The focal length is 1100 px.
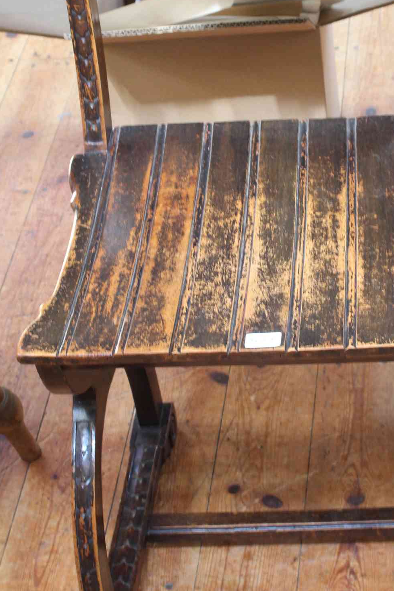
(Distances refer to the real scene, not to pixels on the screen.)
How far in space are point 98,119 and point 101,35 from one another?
0.51ft

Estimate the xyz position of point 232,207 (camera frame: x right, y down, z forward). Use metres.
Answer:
(0.05, -0.11, 1.40)

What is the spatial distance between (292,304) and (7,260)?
3.28ft

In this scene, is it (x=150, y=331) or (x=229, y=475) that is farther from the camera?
(x=229, y=475)

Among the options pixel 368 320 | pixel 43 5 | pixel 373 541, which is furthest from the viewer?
pixel 43 5

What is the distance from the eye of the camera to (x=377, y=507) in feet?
5.09

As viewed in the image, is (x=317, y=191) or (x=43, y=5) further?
(x=43, y=5)

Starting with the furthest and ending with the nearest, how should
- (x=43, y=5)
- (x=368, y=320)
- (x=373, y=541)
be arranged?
1. (x=43, y=5)
2. (x=373, y=541)
3. (x=368, y=320)

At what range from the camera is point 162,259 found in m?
1.35

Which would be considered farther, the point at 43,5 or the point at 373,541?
the point at 43,5

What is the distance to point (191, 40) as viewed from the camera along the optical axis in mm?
1838

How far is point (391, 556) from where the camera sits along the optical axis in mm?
1579

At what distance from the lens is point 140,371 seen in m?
1.67

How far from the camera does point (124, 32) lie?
1.80m

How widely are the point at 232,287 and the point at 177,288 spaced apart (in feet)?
0.22

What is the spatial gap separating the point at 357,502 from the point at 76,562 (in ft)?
1.58

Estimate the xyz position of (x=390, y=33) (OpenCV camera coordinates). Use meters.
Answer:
(0.47, -0.63, 2.59)

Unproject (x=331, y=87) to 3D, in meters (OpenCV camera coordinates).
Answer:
(0.25, -0.38, 1.97)

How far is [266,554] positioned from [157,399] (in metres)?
0.30

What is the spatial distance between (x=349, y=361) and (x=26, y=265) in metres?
1.04

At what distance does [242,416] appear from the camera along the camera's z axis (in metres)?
1.80

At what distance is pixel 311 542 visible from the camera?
1.54m

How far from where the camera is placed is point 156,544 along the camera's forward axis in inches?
62.8
